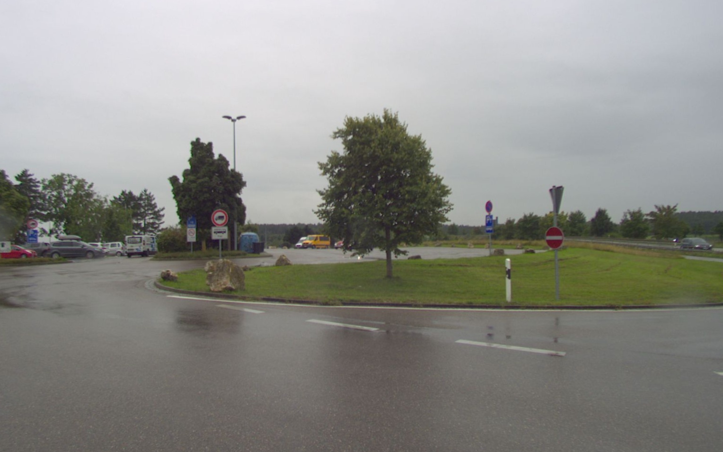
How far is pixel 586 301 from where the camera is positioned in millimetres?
12943

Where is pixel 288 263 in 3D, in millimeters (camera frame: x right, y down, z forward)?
(-3227, 1618, 20530)

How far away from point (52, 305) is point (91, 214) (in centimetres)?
7357

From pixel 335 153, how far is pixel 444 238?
4.53 metres

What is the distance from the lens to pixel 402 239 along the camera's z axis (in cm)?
1482

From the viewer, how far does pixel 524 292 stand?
14868mm

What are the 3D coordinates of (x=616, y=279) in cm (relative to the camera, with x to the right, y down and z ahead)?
(969, 200, 1901)

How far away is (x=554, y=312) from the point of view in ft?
35.6

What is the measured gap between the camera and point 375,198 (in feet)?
48.7

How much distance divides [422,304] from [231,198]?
23.6 meters

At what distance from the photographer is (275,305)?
437 inches

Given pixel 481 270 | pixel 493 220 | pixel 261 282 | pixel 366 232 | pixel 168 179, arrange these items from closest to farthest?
pixel 261 282 → pixel 366 232 → pixel 481 270 → pixel 493 220 → pixel 168 179

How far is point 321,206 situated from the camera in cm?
1556

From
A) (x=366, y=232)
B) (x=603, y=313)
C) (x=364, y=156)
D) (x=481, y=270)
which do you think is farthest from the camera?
(x=481, y=270)

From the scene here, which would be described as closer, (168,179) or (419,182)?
(419,182)

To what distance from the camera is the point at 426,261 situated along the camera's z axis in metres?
20.8

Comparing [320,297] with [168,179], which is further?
[168,179]

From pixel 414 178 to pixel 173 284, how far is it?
27.1ft

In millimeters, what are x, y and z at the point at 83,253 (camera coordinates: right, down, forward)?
(-25468, 2444, 41241)

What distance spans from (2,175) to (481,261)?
31.8 meters

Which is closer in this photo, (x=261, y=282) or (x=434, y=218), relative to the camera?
(x=434, y=218)

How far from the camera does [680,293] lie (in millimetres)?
15794

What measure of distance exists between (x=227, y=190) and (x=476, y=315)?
77.6ft
